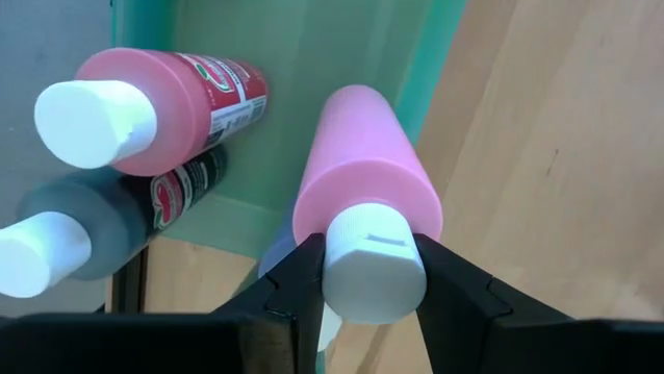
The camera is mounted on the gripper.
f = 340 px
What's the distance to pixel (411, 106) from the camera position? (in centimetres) 25.3
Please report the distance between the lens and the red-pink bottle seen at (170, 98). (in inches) 5.0
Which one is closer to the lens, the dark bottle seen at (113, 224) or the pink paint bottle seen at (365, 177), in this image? pink paint bottle
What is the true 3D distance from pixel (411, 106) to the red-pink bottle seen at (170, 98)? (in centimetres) 17.6
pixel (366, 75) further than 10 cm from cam Yes.
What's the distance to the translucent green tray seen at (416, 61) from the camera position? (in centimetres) 24.8
